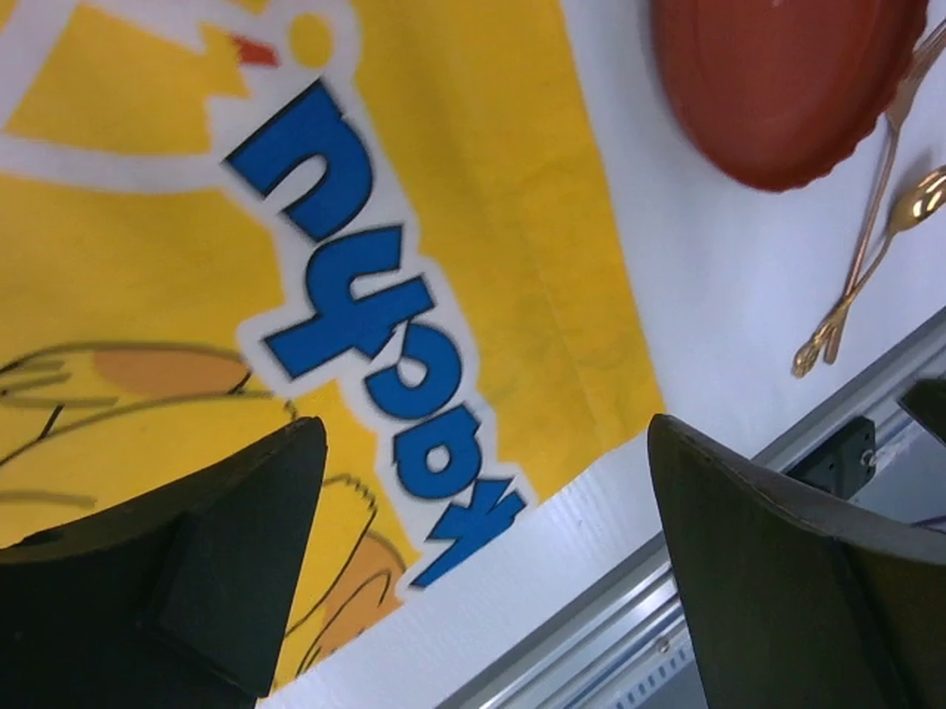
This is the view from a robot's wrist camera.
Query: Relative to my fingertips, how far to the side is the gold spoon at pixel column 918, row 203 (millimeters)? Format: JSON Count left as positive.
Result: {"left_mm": -274}
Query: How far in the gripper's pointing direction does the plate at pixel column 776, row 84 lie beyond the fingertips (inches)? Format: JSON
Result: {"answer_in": 8.1}
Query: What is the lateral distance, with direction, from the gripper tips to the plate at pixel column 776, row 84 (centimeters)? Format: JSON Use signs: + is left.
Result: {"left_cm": -14.4}
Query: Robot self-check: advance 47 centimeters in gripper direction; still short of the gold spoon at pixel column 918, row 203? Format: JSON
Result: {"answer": false}
